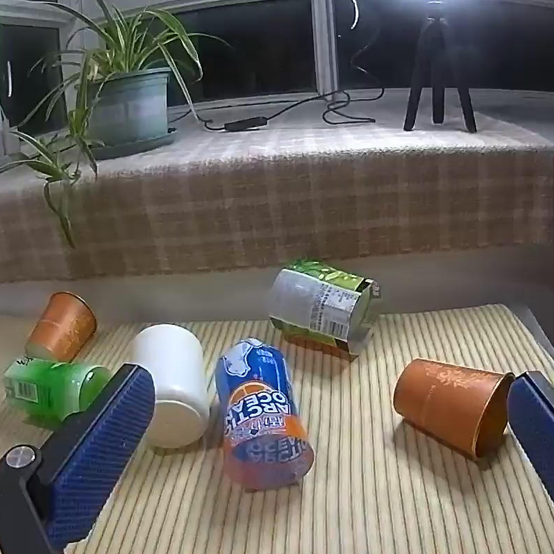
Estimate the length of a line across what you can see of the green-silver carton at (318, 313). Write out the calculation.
Real size ≈ 8.0 cm
Edges: (309, 341), (334, 267)
Apparent size = √((334 - 309)² + (341 - 267)²) = 78 px
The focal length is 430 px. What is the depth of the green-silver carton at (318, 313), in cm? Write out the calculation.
Depth = focal length · real size / apparent size = 430 · 8.0 / 78 = 44.1 cm
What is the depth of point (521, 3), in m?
1.08
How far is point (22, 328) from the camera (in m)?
0.49
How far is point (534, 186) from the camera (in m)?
0.47
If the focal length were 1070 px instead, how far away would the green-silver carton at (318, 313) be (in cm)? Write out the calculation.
Depth = focal length · real size / apparent size = 1070 · 8.0 / 78 = 109.7 cm
